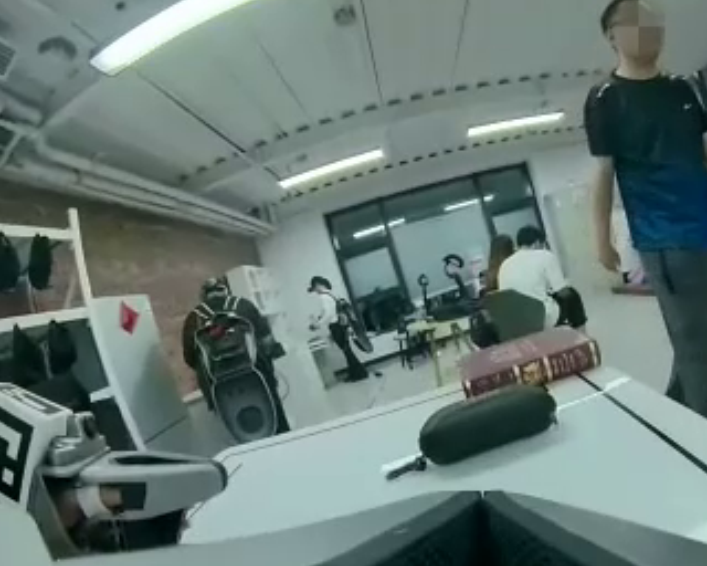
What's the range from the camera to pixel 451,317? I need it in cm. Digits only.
222.3

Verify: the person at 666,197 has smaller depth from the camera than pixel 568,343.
No

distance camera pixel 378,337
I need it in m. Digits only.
4.674

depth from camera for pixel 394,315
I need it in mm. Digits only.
4669

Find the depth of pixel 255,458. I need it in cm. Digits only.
62.6

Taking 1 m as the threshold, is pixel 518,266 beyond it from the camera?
Yes

